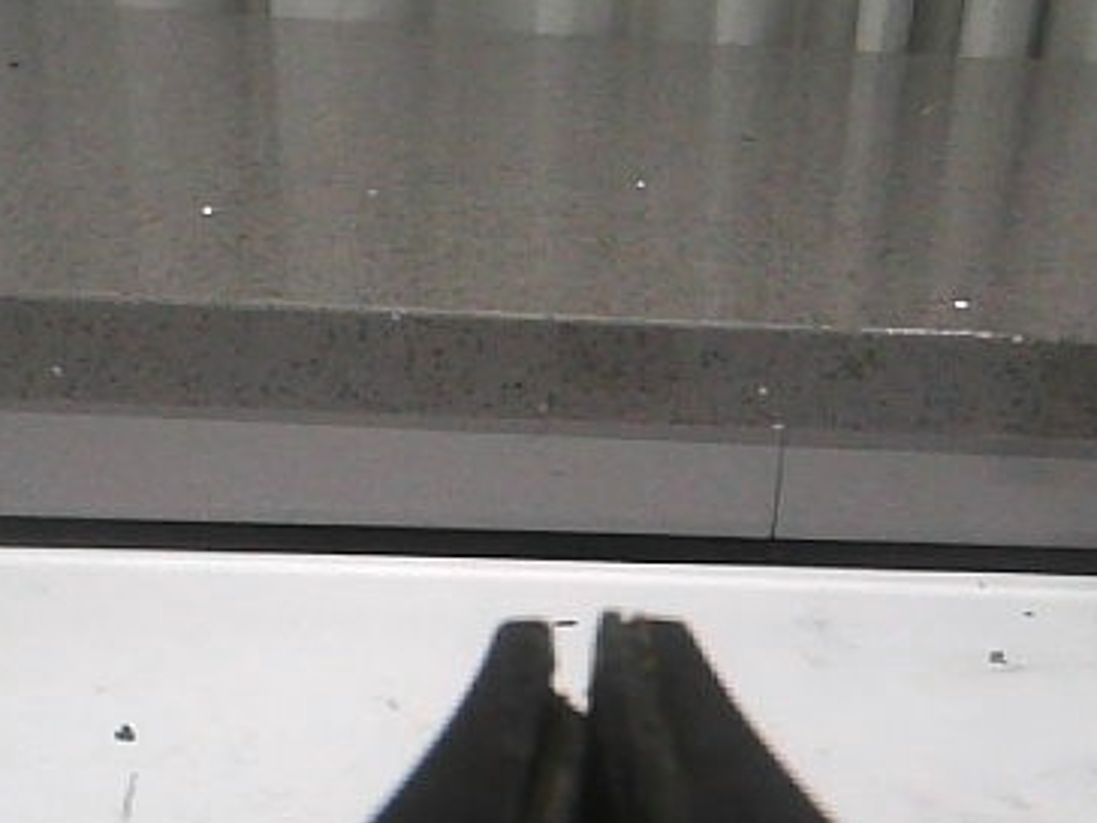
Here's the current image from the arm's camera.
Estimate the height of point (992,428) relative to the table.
It's 6.1cm up.
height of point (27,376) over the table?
It's 6.5cm up.
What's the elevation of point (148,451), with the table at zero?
It's 3.6cm up.
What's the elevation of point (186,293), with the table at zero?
It's 9.5cm up.
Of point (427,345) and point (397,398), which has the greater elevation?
Point (427,345) is higher.
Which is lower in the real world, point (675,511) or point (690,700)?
Point (675,511) is lower.
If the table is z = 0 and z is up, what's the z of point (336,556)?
Its height is 0.0cm.
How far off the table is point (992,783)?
Its height is 0.0cm.
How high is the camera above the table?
The camera is at 26.1cm.
